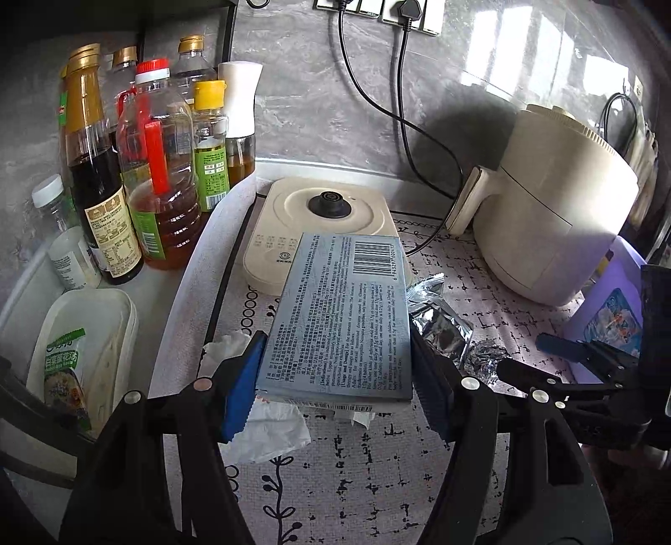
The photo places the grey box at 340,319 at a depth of 4.5 in.
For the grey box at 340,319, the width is 2.5 in.
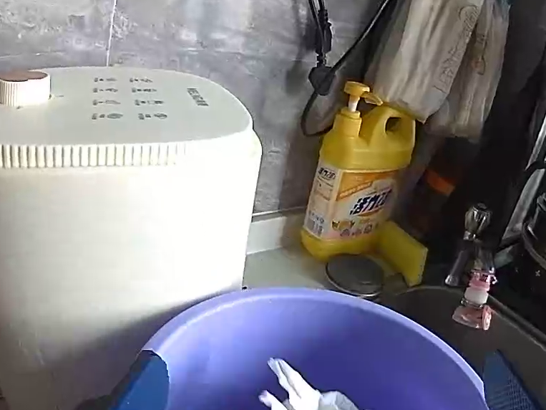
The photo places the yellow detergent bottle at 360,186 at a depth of 22.5 in.
